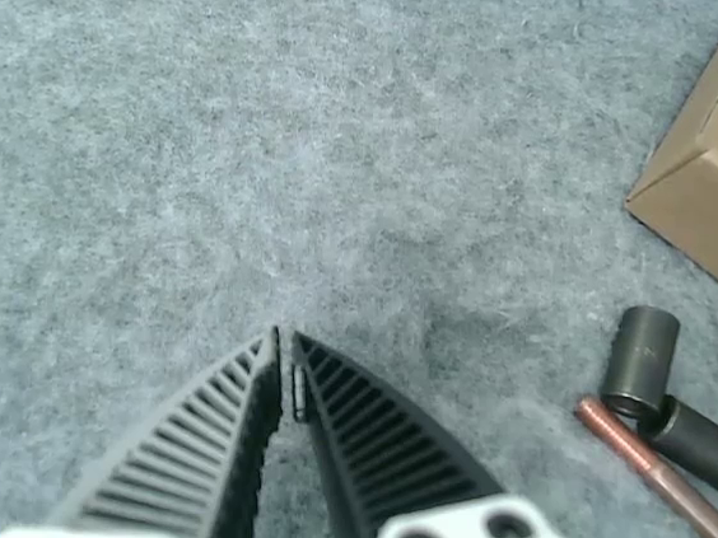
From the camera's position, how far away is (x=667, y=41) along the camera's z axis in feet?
0.75

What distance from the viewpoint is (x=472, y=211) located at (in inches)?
7.16

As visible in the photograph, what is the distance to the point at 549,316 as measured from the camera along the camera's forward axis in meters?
0.18

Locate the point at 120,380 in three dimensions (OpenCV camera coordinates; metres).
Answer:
(-0.062, 0.029, 0.147)

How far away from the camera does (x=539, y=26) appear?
21.4cm

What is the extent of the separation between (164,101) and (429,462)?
0.457ft

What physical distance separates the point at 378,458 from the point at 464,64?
0.15 metres

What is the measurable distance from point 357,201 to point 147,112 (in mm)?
70

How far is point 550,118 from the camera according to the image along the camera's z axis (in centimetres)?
20.1

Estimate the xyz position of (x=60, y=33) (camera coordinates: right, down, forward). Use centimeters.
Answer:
(-9.4, -7.4, 18.0)

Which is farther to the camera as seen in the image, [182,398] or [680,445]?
[680,445]

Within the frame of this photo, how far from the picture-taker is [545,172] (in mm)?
194

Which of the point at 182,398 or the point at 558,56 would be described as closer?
the point at 182,398

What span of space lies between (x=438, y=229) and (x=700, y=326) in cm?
9.0

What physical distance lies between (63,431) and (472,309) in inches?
4.52

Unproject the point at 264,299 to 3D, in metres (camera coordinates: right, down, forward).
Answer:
(-0.027, 0.009, 0.161)

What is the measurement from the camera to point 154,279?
0.16m

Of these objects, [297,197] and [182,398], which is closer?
[182,398]

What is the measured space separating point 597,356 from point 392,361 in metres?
0.06

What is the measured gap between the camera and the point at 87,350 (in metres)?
0.15

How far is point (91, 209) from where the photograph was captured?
0.531 feet
